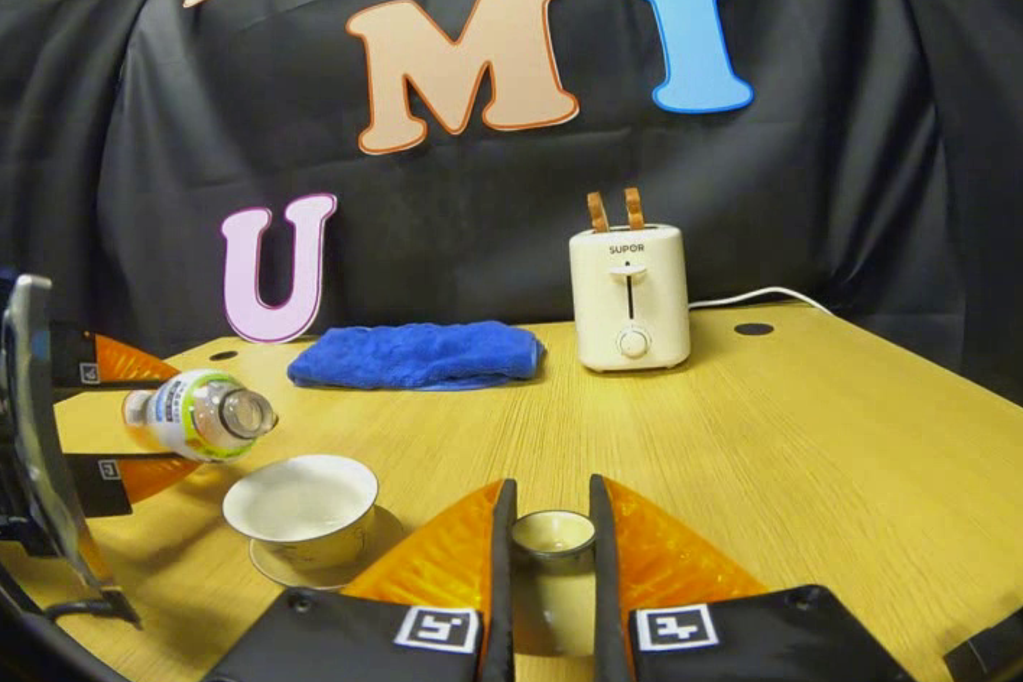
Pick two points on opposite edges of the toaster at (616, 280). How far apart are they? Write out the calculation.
True size ≈ 12.9 cm
Endpoints: (571, 285), (685, 275)
Apparent size = √((685 − 571)² + (285 − 275)²) = 114 px
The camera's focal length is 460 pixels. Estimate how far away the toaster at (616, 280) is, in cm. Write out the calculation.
Distance from the camera = focal length × true size ÷ apparent size = 460 × 12.9 ÷ 114 = 52.1 cm
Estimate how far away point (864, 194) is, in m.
0.643
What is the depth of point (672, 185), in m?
0.735
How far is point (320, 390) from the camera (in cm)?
51.6
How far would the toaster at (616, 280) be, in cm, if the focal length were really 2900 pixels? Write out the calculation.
Distance from the camera = focal length × true size ÷ apparent size = 2900 × 12.9 ÷ 114 = 328.2 cm
